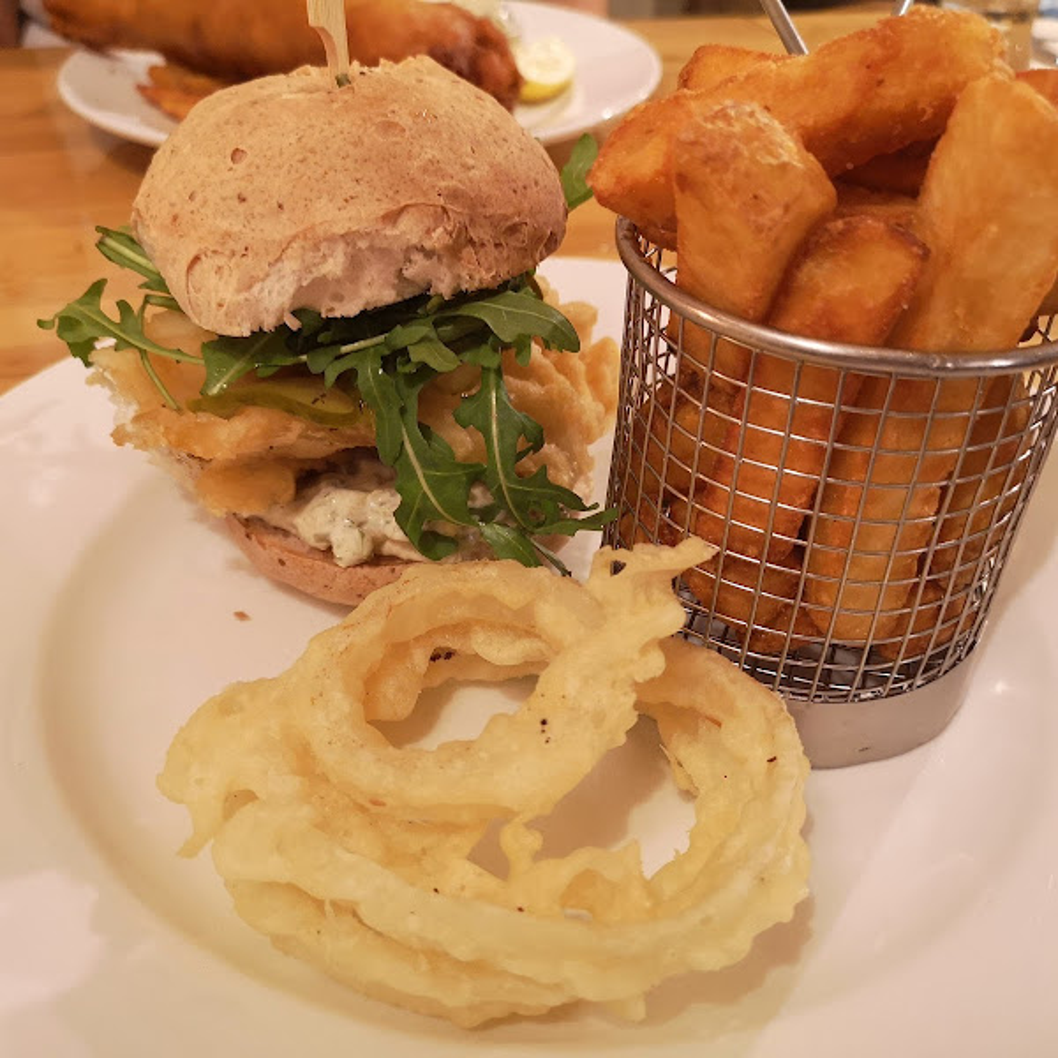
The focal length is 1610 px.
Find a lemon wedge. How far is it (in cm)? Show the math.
Position in the image: (543, 67)
Edges: (540, 101), (547, 37)
Size in the image = √((547 − 540)² + (101 − 37)²) = 64 px
True size ≈ 2.4 cm
Distance from the camera = focal length × true size / size in the image = 1610 × 2.4 / 64 = 60.4 cm
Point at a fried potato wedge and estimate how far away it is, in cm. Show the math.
Position in the image: (812, 103)
Edges: (589, 180), (1002, 39)
Size in the image = √((1002 − 589)² + (180 − 39)²) = 436 px
True size ≈ 7.8 cm
Distance from the camera = focal length × true size / size in the image = 1610 × 7.8 / 436 = 28.8 cm
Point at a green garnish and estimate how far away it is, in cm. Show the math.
Position in the image: (388, 392)
Edges: (87, 291), (610, 514)
Size in the image = √((610 − 87)² + (514 − 291)²) = 569 px
True size ≈ 12.3 cm
Distance from the camera = focal length × true size / size in the image = 1610 × 12.3 / 569 = 34.8 cm
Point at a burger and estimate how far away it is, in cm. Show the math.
Position in the image: (353, 328)
Edges: (205, 101), (522, 561)
Size in the image = √((522 − 205)² + (561 − 101)²) = 559 px
True size ≈ 12.2 cm
Distance from the camera = focal length × true size / size in the image = 1610 × 12.2 / 559 = 35.1 cm
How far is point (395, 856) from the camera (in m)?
0.290
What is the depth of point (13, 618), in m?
0.359
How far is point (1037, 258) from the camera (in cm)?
27.9
